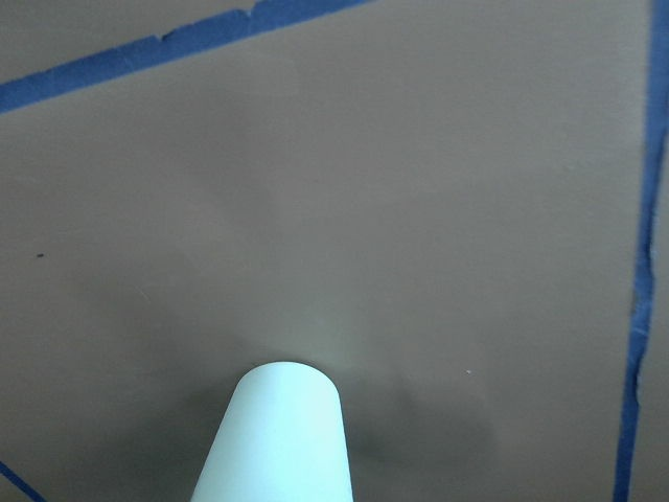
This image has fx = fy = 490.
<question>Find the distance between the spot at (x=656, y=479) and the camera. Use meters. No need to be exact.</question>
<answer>Approx. 0.31 m.</answer>
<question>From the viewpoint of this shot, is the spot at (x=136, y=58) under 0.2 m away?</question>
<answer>Yes.</answer>
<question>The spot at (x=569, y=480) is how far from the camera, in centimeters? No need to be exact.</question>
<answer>Approx. 31 cm.</answer>
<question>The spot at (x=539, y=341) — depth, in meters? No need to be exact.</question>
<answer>Approx. 0.24 m.</answer>
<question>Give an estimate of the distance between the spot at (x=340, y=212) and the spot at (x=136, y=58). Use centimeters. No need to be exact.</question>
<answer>Approx. 10 cm.</answer>
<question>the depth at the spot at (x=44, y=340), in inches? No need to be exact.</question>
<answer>Approx. 10 in.</answer>
